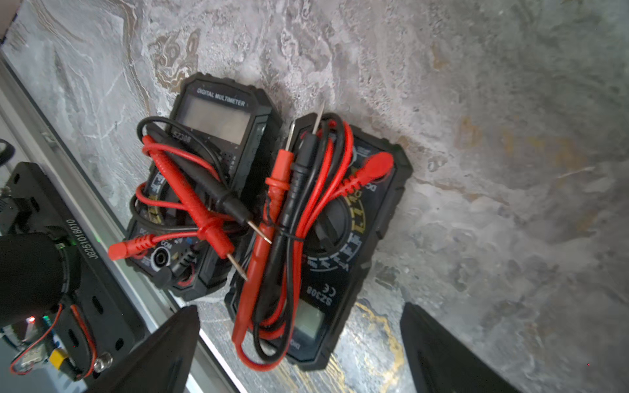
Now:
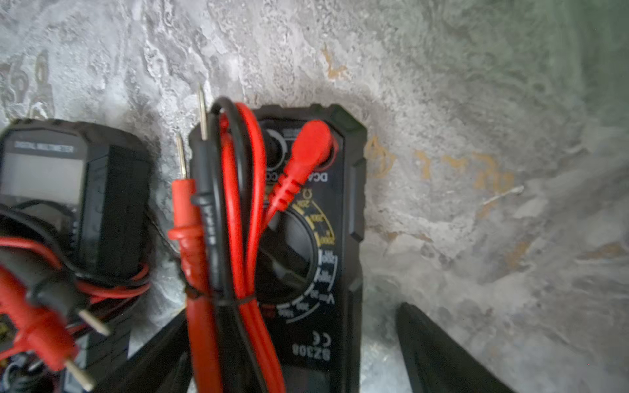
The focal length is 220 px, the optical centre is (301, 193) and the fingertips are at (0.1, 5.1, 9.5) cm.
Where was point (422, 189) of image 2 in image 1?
[504, 161]
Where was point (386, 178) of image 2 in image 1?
[473, 150]
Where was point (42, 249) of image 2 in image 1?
[213, 170]
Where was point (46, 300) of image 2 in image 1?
[227, 208]
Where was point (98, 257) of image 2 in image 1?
[243, 186]
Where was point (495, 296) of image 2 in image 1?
[562, 255]
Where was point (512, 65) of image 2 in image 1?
[593, 70]
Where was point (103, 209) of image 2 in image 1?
[256, 152]
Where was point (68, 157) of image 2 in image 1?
[239, 109]
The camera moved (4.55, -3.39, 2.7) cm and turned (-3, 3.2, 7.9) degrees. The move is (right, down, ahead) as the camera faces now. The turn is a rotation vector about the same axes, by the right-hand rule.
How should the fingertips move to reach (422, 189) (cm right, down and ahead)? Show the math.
In image 1: (504, 161)
Lens distortion: small
Corrected for the turn = (504, 161) rotated by (3, -3.2, -7.9) degrees = (478, 125)
Disparity in y = 125 - 189 = -64 px
Pixels from centre = 125 - 193 = -68 px
Depth = (focal length * move down - pixels from centre * move ahead) / disparity = (220 * (-3.39) - (-68) * 2.7) / (-64) = (-745.8 - (-183.6)) / (-64) = -562.2 / (-64) = 8.8 cm
Right of the camera = (x - centre x) * depth / focal length = (422 - 301) * 8.8 / 220 = 4.8 cm
Down from the camera = (y - centre y) * depth / focal length = (189 - 193) * 8.8 / 220 = -0.2 cm
From the fingertips = (right, down, depth) - fingertips = (4.8, -0.2, 8.8) - (0.1, 5.1, 9.5) = (4.7, -5.3, -0.7) cm
Between the fingers? no
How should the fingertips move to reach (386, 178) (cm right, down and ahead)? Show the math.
In image 1: (473, 150)
Lens distortion: small
Corrected for the turn = (473, 150) rotated by (3, -3.2, -7.9) degrees = (448, 118)
Disparity in x = 448 - 386 = 62 px
Pixels from centre = 448 - 301 = 147 px
Depth = (focal length * move right - pixels from centre * move ahead) / disparity = (220 * 4.55 - 147 * 2.7) / 62 = (1001 - 396.9) / 62 = 604.1 / 62 = 9.7 cm
Right of the camera = (x - centre x) * depth / focal length = (386 - 301) * 9.7 / 220 = 3.7 cm
Down from the camera = (y - centre y) * depth / focal length = (178 - 193) * 9.7 / 220 = -0.7 cm
From the fingertips = (right, down, depth) - fingertips = (3.7, -0.7, 9.7) - (0.1, 5.1, 9.5) = (3.6, -5.8, 0.2) cm
Between the fingers? no
